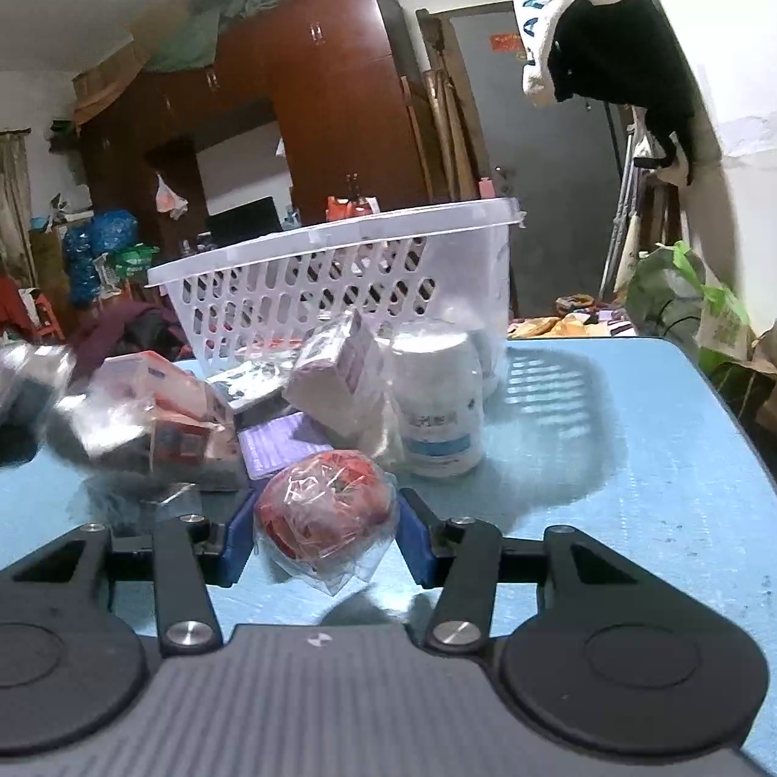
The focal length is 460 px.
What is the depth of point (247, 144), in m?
2.980
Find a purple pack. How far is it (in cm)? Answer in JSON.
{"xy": [283, 448], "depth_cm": 21.4}
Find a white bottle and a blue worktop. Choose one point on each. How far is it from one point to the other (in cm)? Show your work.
White bottle: at (439, 405), depth ≈ 20.8 cm
Blue worktop: at (637, 472), depth ≈ 18.5 cm
Offset across the image ≈ 10.7 cm
Depth offset = 20.8 − 18.5 = 2.3 cm
Straight-line distance = √(offset across the image² + depth offset²) = √(10.7² + 2.3²) = 10.9 cm
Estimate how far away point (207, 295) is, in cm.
32.9
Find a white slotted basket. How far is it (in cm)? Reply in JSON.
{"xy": [332, 277], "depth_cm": 27.9}
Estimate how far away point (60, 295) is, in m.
3.173
